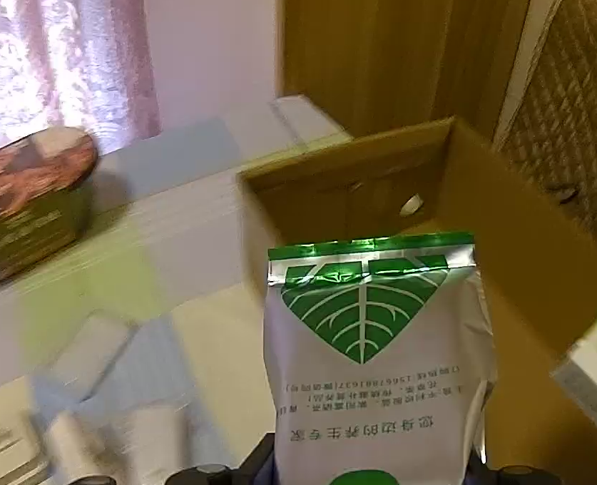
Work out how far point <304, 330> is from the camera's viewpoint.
The depth of point <304, 330> is 0.120 metres.

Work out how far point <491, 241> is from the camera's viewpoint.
The depth of point <491, 241> is 0.470 metres.

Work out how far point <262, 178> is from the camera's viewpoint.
The depth of point <262, 178> is 0.413 metres.

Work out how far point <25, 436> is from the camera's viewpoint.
The depth of point <25, 436> is 0.353 metres.

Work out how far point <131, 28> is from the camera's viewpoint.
The depth of point <131, 28> is 1.336 metres.

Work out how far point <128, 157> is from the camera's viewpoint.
The depth of point <128, 157> is 0.645 metres.

